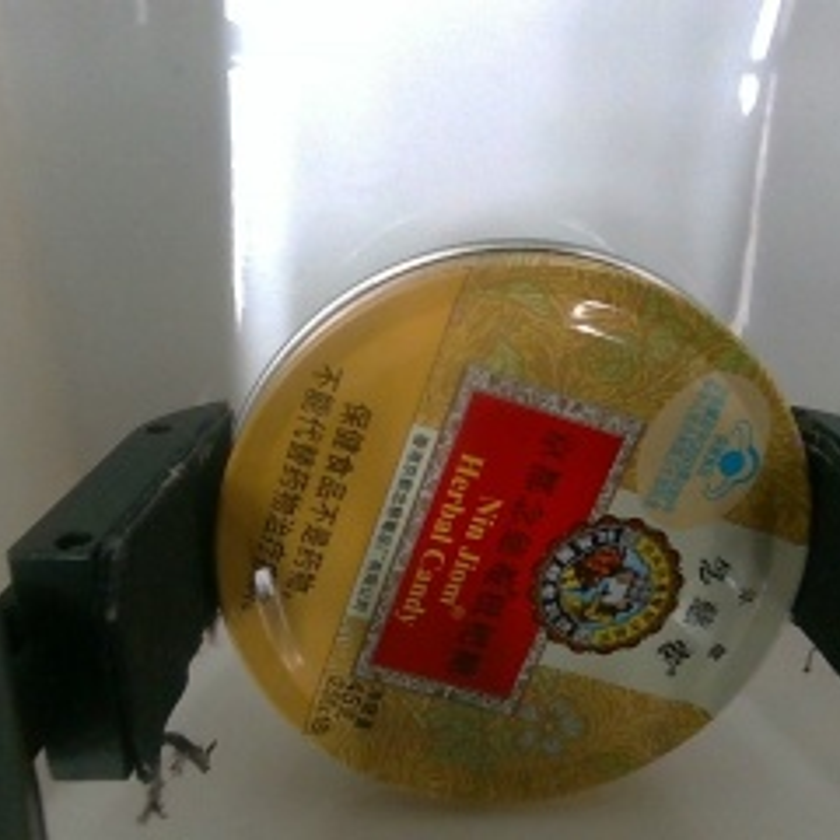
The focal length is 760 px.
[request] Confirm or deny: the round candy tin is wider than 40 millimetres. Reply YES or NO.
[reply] YES.
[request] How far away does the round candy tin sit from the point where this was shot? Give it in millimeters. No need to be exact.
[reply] 85 millimetres.
